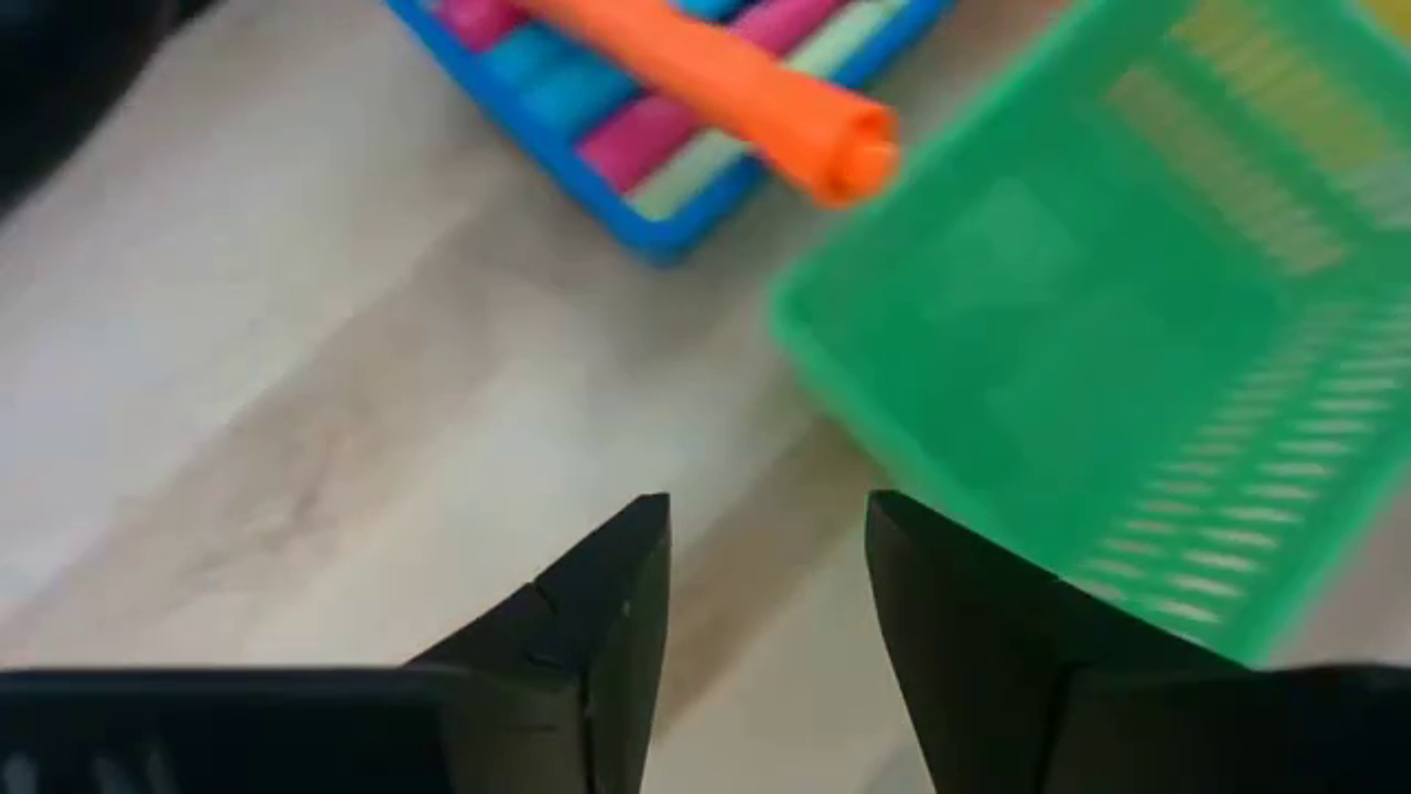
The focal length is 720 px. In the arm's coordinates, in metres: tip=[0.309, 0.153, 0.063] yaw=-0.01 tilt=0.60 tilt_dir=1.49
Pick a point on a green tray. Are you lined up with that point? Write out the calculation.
Green tray: pixel (1094, 327)
Spot straight below the gripper: (736, 550)
Offset right in the image ≈ 0.102 m
Offset up in the image ≈ 0.062 m
Image right, in the arm's axes = (cos(yaw), sin(yaw)) = (cos(-0.01), sin(-0.01)) = (1.000, -0.010)
Image up, in the arm's axes = (-sin(yaw), cos(yaw)) = (0.010, 1.000)
Move = offset right × image right + offset up × image up = 0.102 × (1.000, -0.010) + 0.062 × (0.010, 1.000) = (0.103, 0.061) m
Target = tip + move = (0.309, 0.153) + (0.103, 0.061) = (0.412, 0.214) m
Length of the move = √(0.103² + 0.061²) = 0.120 m
Lined up (within 0.02 m)? 0.120 ≥ 0.02, so no
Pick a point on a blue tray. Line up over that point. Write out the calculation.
Blue tray: pixel (737, 179)
Spot straight below the gripper: (736, 550)
Offset right in the image ≈ -0.003 m
Offset up in the image ≈ 0.078 m
Image right, in the arm's axes = (cos(yaw), sin(yaw)) = (cos(-0.01), sin(-0.01)) = (1.000, -0.010)
Image up, in the arm's axes = (-sin(yaw), cos(yaw)) = (0.010, 1.000)
Move = offset right × image right + offset up × image up = -0.003 × (1.000, -0.010) + 0.078 × (0.010, 1.000) = (-0.002, 0.078) m
Target = tip + move = (0.309, 0.153) + (-0.002, 0.078) = (0.307, 0.231) m
Length of the move = √((-0.002)² + 0.078²) = 0.078 m
Lined up already (within 0.02 m)? 0.078 ≥ 0.02, so no
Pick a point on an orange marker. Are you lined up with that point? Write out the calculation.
Orange marker: pixel (821, 131)
Spot straight below the gripper: (736, 550)
Offset right in the image ≈ 0.008 m
Offset up in the image ≈ 0.065 m
Image right, in the arm's axes = (cos(yaw), sin(yaw)) = (cos(-0.01), sin(-0.01)) = (1.000, -0.010)
Image up, in the arm's axes = (-sin(yaw), cos(yaw)) = (0.010, 1.000)
Move = offset right × image right + offset up × image up = 0.008 × (1.000, -0.010) + 0.065 × (0.010, 1.000) = (0.009, 0.065) m
Target = tip + move = (0.309, 0.153) + (0.009, 0.065) = (0.318, 0.218) m
Length of the move = √(0.009² + 0.065²) = 0.066 m
Lined up (within 0.02 m)? 0.066 ≥ 0.02, so no
